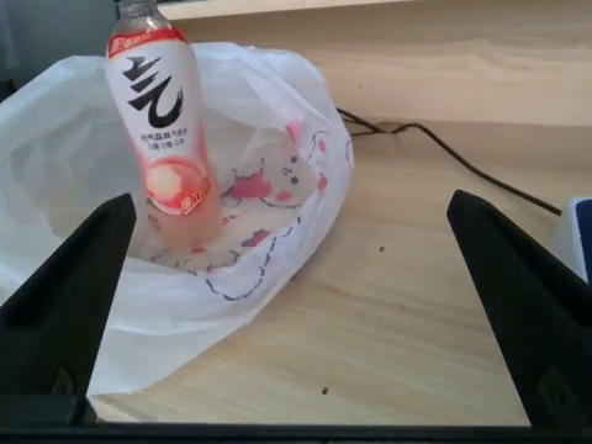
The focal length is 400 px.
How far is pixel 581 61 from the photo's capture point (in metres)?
0.477

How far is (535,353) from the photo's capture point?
0.086 m

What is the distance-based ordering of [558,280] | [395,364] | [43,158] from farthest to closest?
1. [43,158]
2. [395,364]
3. [558,280]

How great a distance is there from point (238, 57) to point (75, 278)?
0.359 m

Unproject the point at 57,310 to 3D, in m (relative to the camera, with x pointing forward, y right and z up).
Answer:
(0.074, -0.046, -0.017)

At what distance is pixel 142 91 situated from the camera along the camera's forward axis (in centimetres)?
27.0

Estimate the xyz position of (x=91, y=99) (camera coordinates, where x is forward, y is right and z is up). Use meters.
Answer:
(0.338, -0.178, 0.107)

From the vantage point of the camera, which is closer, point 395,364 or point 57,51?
point 395,364

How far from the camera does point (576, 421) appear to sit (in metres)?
0.075

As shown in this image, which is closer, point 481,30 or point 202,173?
point 202,173

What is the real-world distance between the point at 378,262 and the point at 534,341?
233 millimetres

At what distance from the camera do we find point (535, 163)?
45.8cm

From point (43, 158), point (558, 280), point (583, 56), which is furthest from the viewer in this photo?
point (583, 56)

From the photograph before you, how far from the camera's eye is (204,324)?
24.4 cm

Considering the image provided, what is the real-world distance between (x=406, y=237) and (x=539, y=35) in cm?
31.7

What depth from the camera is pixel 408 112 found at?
56.9 cm

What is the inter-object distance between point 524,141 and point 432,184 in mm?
173

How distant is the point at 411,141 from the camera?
0.515 meters

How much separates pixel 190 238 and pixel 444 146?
1.066 ft

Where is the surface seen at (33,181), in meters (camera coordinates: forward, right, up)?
(0.307, -0.210, 0.032)

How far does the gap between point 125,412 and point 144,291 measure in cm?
7.0

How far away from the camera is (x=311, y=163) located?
376 mm
